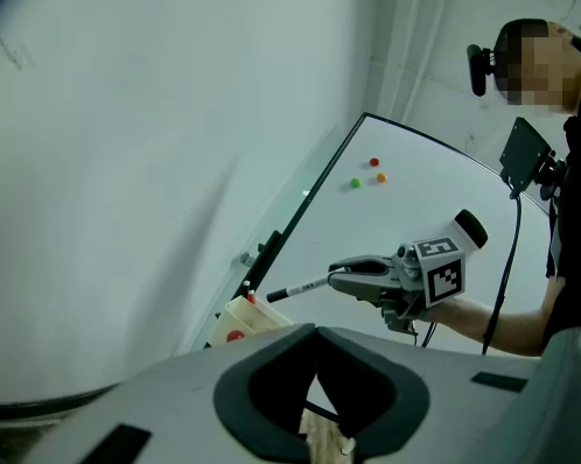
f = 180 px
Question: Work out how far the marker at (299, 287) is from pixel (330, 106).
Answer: Around 153.9 centimeters.

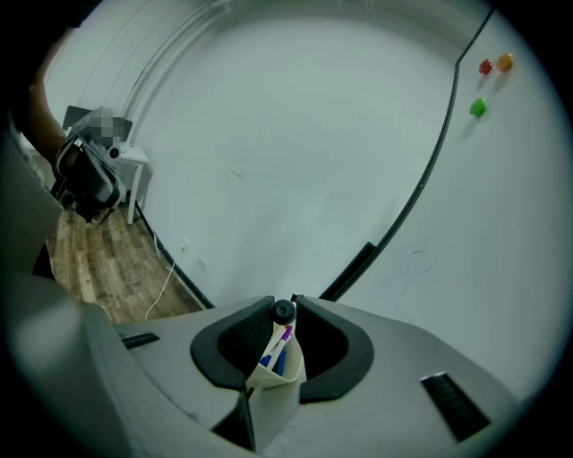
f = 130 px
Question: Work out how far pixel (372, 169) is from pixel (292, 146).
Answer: Around 40.1 centimeters.

